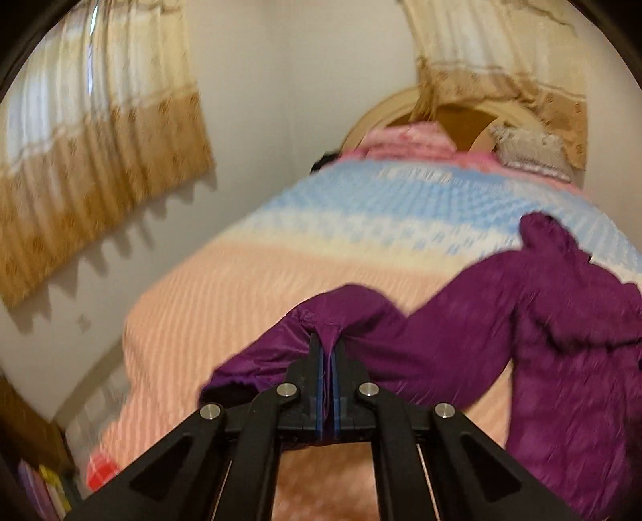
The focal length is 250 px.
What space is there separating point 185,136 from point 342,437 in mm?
1547

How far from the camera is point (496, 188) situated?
0.753 meters

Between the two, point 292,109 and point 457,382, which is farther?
point 292,109

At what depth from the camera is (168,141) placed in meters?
1.002

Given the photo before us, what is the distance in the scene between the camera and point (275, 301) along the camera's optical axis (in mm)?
395

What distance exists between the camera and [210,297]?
422mm

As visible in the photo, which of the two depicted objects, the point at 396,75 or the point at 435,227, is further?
the point at 396,75

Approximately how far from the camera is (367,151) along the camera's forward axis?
129.4 centimetres

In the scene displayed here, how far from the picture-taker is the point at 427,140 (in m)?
1.160

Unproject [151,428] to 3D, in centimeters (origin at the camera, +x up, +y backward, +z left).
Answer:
(-20.8, -22.7, 23.5)

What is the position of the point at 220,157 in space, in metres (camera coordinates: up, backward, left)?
(0.793, -1.408, 0.684)

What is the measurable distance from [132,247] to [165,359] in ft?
3.599

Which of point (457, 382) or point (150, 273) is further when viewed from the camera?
point (150, 273)

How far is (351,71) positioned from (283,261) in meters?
1.822

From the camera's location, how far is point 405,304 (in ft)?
1.159

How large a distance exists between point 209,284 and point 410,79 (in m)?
1.835

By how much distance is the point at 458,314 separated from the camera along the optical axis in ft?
0.929
